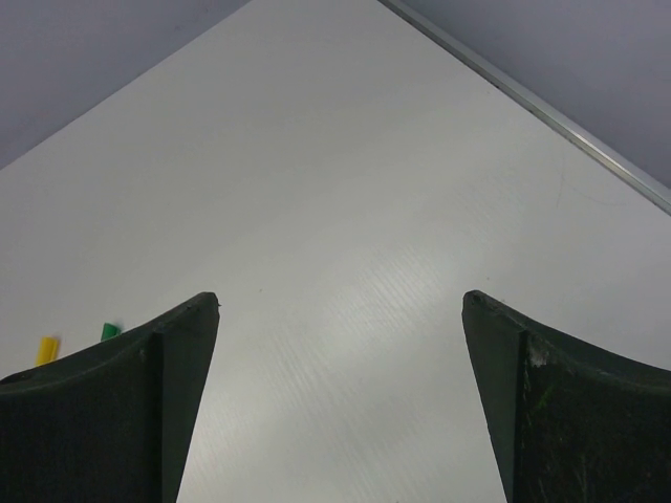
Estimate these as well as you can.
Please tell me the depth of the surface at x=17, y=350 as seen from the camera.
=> approx. 15.7 in
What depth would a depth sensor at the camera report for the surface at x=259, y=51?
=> approx. 20.0 in
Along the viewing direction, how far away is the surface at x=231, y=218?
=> approx. 15.9 in
